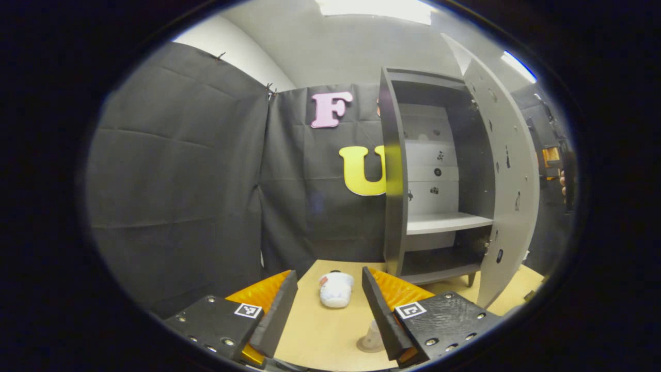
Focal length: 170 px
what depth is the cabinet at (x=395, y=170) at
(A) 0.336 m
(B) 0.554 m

(B)

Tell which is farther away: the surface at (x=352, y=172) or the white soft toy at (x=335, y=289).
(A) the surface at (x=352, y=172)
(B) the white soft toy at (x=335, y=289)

(A)

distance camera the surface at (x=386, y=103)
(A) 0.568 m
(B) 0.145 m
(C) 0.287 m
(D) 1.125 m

(A)

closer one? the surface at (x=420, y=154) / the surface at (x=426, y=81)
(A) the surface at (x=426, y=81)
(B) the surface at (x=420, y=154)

(A)

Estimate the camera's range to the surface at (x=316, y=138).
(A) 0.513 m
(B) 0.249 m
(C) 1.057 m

(C)

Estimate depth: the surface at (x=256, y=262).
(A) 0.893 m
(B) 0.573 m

(A)

